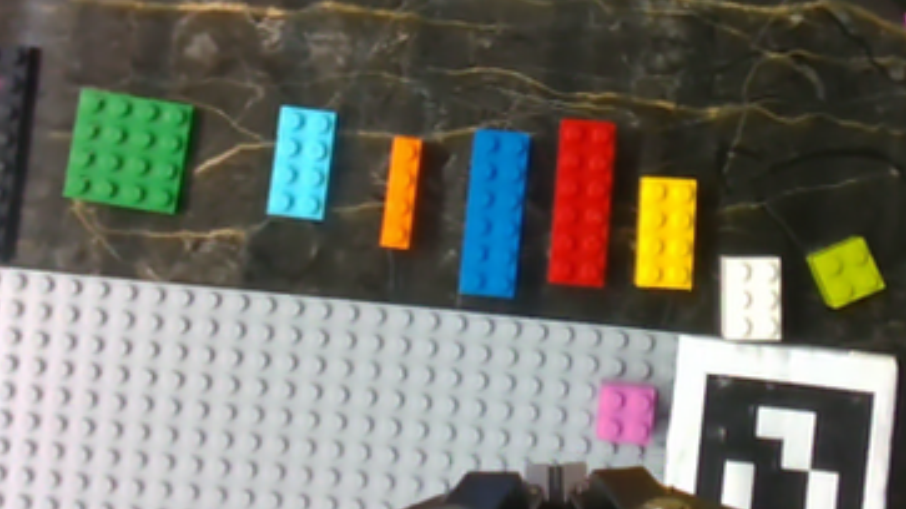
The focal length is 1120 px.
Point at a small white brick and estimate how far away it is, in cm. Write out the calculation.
Pixel: (750, 273)
Endpoints: (751, 258), (751, 340)
Span in the image = 340 - 258 = 82 px
Physical span ~ 2.4 cm
Distance from the camera = focal length * physical span / span in the image = 1120 * 2.4 / 82 = 32.8 cm
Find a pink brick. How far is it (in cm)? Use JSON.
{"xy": [627, 400], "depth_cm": 32.9}
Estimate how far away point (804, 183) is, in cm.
33.8
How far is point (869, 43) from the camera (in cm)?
34.0
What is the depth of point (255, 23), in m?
0.334
